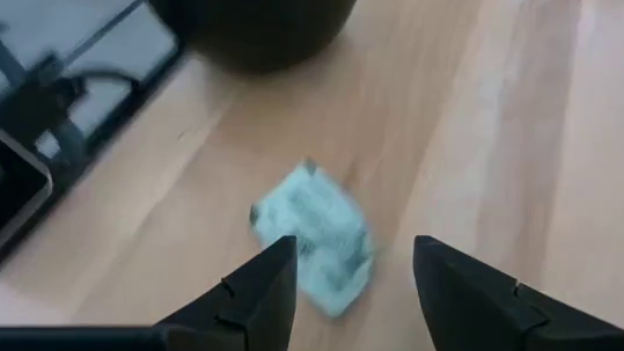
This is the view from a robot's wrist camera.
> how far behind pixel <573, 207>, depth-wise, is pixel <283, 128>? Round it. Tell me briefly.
4 cm behind.
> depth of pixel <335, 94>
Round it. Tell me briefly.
That's 17 cm.
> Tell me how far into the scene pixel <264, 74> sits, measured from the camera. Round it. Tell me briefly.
Pixel <264, 74> sits about 18 cm away.
